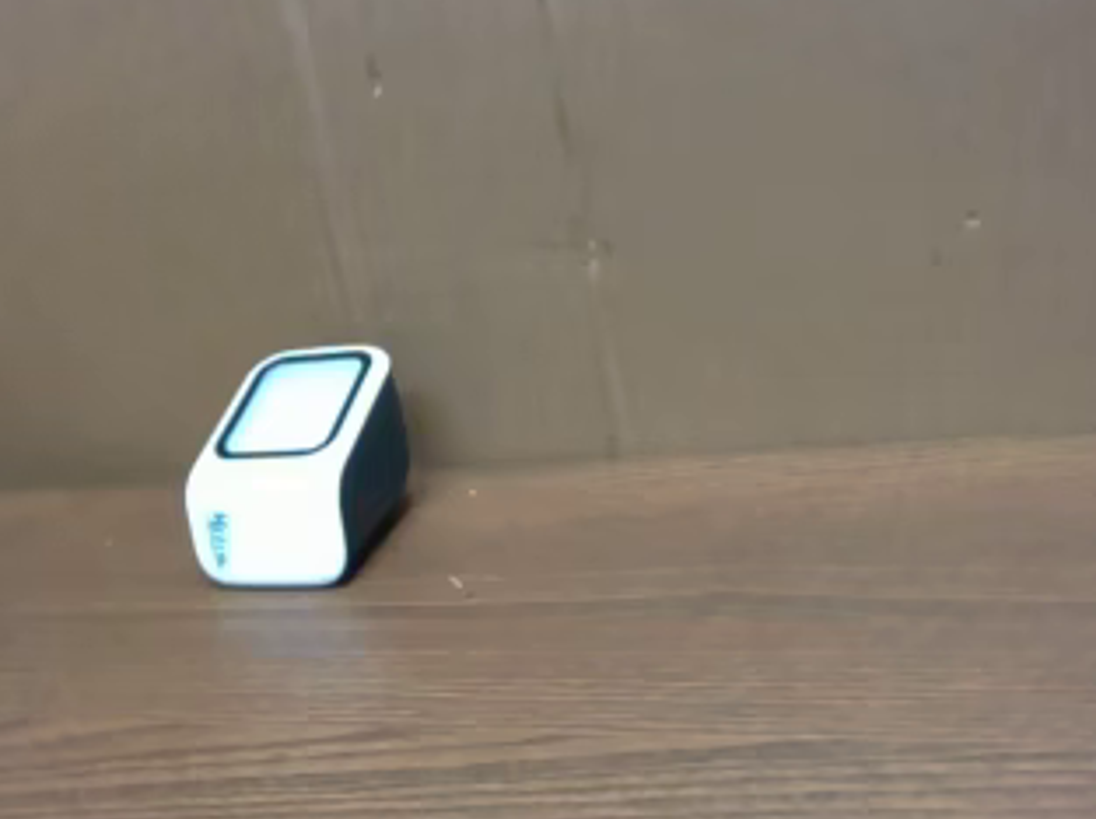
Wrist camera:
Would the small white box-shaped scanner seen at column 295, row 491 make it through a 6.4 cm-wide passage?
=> No
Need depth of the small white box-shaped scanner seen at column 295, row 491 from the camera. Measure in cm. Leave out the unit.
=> 56.2
